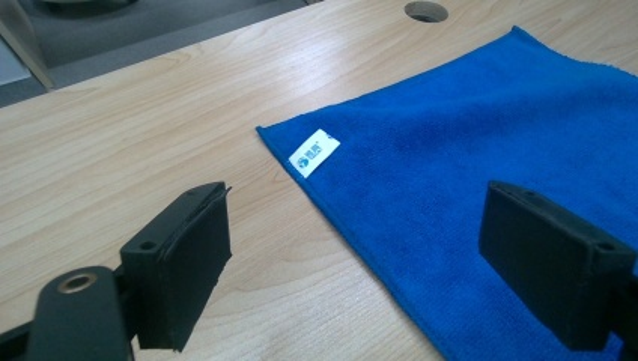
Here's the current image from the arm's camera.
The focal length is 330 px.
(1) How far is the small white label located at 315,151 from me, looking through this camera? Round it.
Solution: 23 cm
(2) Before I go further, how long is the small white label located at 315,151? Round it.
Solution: 4 cm
